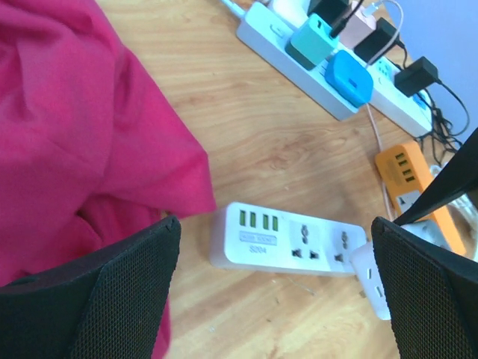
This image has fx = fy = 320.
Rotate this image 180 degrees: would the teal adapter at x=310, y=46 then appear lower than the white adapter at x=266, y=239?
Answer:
yes
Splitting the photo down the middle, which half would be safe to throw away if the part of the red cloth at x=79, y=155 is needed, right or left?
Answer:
right
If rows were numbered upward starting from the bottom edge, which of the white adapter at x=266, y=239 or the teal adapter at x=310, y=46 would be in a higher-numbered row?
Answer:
the teal adapter
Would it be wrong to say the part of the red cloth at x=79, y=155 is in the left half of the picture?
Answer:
no
